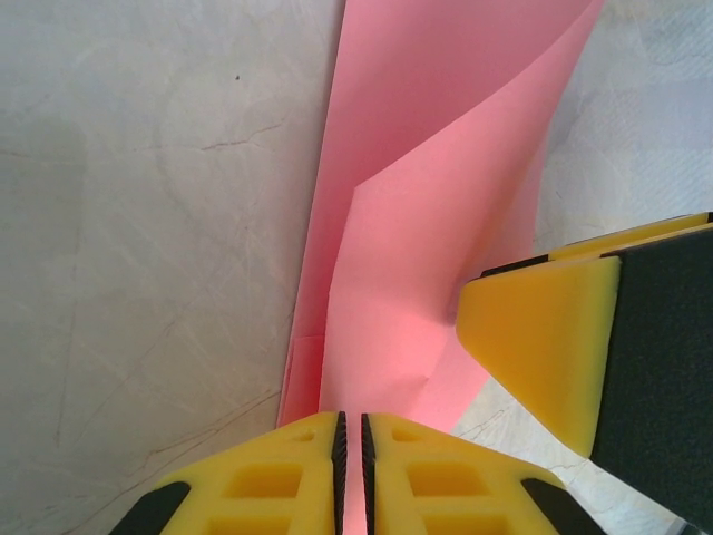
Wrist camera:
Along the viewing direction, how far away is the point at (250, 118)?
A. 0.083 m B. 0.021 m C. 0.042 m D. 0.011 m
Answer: A.
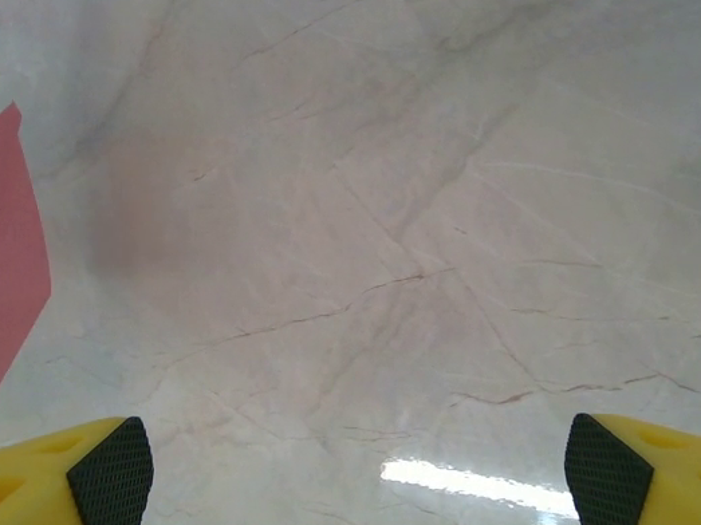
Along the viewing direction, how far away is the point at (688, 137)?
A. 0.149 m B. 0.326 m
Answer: A.
